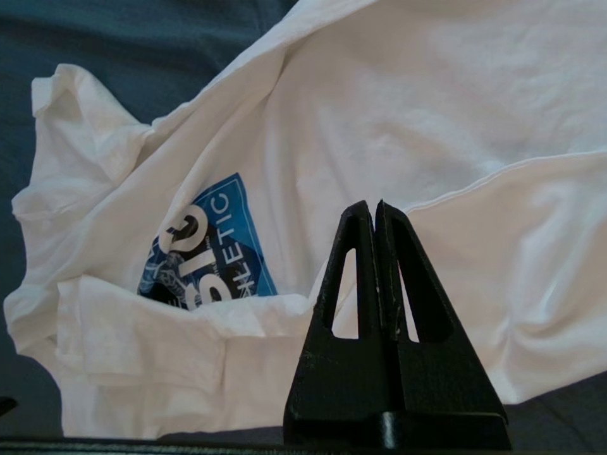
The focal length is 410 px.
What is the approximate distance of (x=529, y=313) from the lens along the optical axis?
0.20 meters

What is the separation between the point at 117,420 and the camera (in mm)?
413

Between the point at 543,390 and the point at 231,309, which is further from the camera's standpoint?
the point at 231,309

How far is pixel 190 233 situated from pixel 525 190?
0.25 metres

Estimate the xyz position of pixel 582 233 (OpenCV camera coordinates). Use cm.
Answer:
(14.2, 0.3, 19.5)

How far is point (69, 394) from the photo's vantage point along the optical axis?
0.44 metres

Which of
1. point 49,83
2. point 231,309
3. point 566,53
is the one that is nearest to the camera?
point 566,53

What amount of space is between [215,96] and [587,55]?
0.739 feet

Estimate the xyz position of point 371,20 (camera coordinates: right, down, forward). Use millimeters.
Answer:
(41, -126, 244)

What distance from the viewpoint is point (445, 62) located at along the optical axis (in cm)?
22.9

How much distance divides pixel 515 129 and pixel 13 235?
1.713 feet

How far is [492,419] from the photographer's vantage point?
0.07m

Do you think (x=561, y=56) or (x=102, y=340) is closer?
(x=561, y=56)

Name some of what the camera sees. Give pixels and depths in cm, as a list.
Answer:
- shirt [435,113]: 23.4 cm

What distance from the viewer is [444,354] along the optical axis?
3.06 inches

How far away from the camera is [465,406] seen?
0.223 feet

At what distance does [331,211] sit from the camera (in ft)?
0.89

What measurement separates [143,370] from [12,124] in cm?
31.2
